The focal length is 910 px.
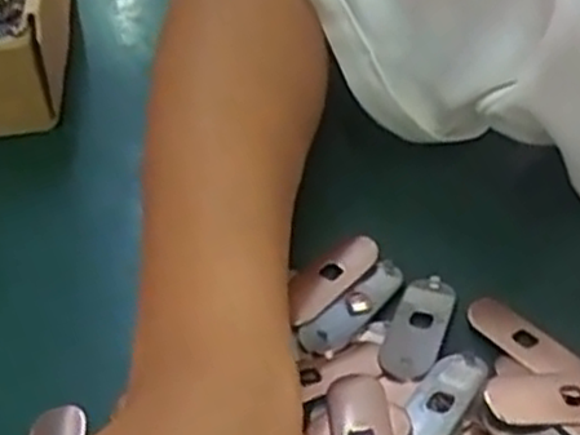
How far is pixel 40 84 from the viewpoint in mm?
387

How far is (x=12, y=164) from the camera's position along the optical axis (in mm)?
396

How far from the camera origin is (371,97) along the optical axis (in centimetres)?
36.1

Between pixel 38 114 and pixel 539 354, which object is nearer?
pixel 539 354

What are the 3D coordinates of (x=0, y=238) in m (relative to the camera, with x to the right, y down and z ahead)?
(-0.114, 0.008, 0.358)

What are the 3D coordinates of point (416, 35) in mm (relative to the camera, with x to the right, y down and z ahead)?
(47, -67, 336)

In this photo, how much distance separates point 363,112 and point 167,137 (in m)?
0.10

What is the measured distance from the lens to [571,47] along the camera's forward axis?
29.4 cm

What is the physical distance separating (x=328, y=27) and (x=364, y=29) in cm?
1.8

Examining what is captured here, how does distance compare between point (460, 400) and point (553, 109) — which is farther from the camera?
point (553, 109)

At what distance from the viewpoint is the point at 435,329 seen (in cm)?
31.5

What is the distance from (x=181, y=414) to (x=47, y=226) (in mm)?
168

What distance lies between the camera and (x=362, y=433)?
27.8cm

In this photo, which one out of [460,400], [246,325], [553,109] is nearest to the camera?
[246,325]

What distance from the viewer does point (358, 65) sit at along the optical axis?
1.166 feet

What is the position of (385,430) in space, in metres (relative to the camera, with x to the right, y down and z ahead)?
(0.029, 0.065, 0.278)

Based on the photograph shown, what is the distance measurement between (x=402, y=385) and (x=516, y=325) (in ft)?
0.16

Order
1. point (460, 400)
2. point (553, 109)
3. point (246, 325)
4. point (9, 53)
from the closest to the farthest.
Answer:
point (246, 325), point (460, 400), point (553, 109), point (9, 53)

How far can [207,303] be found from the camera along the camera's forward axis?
0.25 metres

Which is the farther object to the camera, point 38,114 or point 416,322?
point 38,114

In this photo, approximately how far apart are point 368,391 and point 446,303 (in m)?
0.05

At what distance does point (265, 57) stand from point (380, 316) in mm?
100

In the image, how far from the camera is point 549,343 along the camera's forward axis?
30.6 cm
